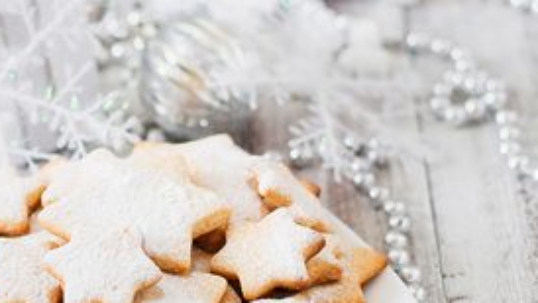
The real-world length of the star-shaped cookie located at (136, 205) comes to approximately 7.7 centimetres.
distance from the stack of cookie located at (132, 286) to the star-shaped cookie located at (136, 205) is roughly 5.2 centimetres
The camera depth at the star-shaped cookie located at (136, 205) is 61.1 centimetres.
